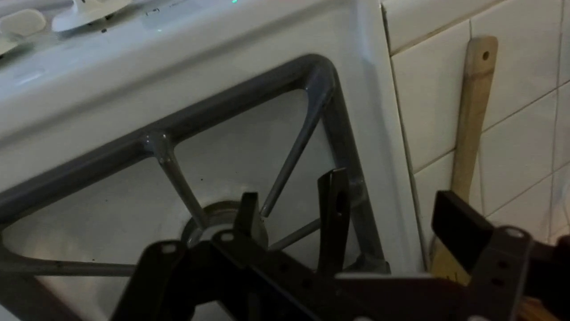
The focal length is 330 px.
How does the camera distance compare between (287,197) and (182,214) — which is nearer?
(182,214)

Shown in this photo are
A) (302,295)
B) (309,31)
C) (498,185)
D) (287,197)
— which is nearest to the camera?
(302,295)

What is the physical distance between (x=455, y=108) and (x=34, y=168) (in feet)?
1.020

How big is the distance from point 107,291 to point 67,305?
0.027 metres

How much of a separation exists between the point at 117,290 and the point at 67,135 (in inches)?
5.43

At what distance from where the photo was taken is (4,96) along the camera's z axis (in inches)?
6.66

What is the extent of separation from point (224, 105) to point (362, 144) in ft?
0.371

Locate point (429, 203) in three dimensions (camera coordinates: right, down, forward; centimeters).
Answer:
(14.1, 4.1, 32.4)

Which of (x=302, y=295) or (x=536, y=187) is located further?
(x=536, y=187)

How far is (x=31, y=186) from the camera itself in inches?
7.38

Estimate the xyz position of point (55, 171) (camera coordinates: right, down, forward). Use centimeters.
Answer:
(-13.4, 0.5, 18.9)

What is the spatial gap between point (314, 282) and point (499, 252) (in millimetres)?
59

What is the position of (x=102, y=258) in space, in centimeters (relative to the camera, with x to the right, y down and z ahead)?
(-14.0, 7.2, 24.8)

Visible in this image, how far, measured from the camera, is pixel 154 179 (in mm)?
235

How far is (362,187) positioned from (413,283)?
0.177 meters

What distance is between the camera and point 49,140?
18.3 cm

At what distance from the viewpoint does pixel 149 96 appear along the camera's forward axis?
19.2 centimetres

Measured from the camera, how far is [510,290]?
82 mm

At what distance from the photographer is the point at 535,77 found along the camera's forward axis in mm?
309

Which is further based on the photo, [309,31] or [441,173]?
[441,173]

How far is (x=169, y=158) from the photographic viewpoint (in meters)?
0.197

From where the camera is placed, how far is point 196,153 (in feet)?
0.789

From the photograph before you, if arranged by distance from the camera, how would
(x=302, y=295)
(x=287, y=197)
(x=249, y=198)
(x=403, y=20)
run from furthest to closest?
1. (x=287, y=197)
2. (x=403, y=20)
3. (x=249, y=198)
4. (x=302, y=295)
